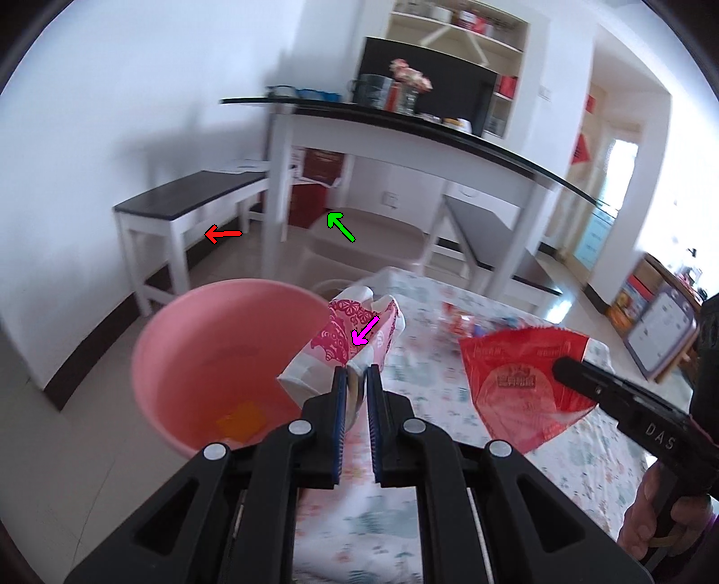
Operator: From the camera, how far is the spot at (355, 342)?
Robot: 0.143 m
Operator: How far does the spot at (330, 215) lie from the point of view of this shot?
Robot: 0.690 m
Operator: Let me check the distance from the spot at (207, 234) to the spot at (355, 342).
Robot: 1.424 m
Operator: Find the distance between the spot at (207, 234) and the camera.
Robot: 1.268 m
